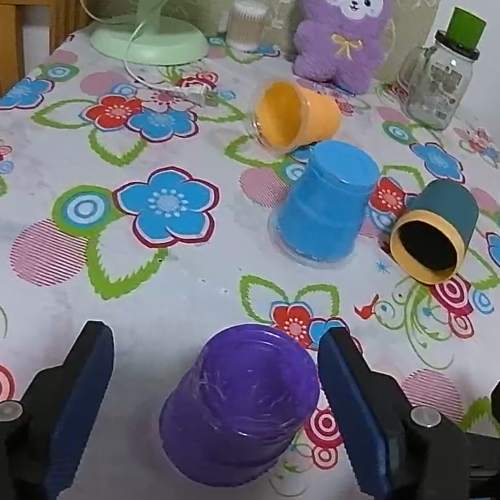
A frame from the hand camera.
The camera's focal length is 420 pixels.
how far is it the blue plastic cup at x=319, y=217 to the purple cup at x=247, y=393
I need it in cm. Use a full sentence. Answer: The real-world distance between the blue plastic cup at x=319, y=217 and the purple cup at x=247, y=393 is approximately 17 cm.
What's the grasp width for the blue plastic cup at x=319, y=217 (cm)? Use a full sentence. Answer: To fit around the blue plastic cup at x=319, y=217, the fingers should spread 6 cm.
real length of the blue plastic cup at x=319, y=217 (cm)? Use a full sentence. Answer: Along its longest axis, the blue plastic cup at x=319, y=217 measures 9 cm.
